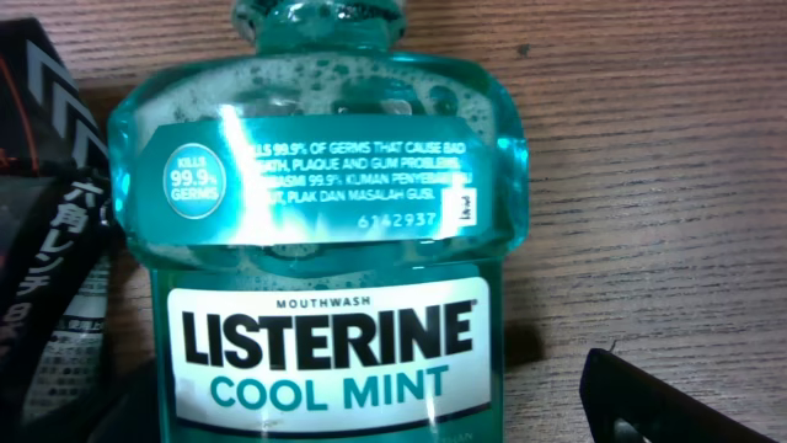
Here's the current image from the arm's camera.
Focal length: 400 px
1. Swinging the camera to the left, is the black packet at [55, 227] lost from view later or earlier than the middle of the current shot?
later
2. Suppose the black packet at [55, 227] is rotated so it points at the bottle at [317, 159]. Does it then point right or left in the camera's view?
right
